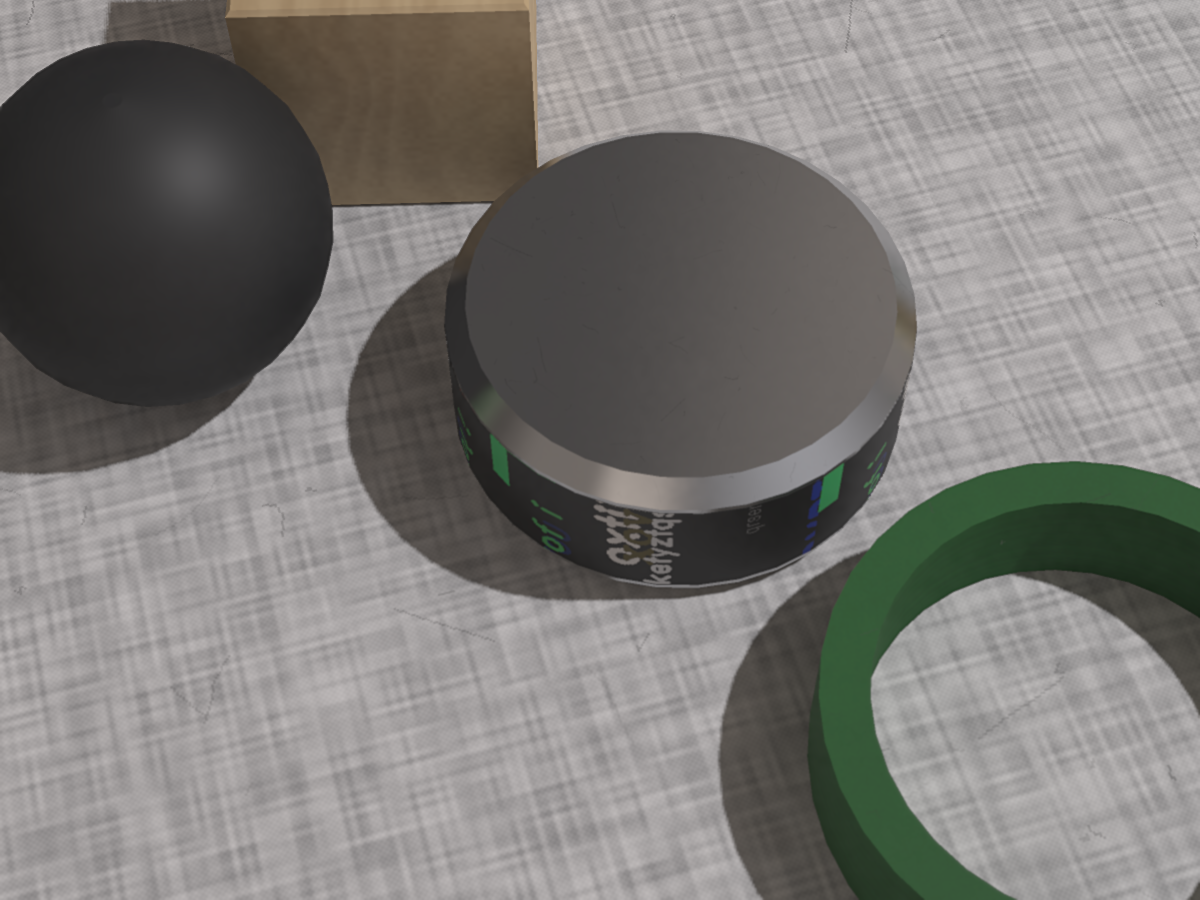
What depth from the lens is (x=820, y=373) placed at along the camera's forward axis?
1.145 ft

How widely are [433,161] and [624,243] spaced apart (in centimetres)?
5.8

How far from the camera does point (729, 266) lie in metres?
0.362

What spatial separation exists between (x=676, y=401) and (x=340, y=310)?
8.7cm

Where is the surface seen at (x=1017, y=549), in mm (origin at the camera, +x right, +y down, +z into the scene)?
(75, 18, 360)

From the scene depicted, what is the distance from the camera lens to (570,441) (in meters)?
0.342

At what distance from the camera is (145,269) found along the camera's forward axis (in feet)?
1.113

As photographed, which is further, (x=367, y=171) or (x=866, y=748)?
(x=367, y=171)

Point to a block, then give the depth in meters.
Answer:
(402, 91), 0.386 meters

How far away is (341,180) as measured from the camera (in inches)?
16.06

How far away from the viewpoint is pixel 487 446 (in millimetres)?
354

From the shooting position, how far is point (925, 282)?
1.324 ft

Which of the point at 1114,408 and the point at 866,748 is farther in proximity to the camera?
the point at 1114,408

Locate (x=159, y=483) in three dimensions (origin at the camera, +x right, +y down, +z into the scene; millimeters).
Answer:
(-83, 6, 379)

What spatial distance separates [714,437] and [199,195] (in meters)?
0.096

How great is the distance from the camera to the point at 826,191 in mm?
371

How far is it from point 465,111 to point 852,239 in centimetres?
8.2

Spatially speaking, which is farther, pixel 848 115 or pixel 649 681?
pixel 848 115
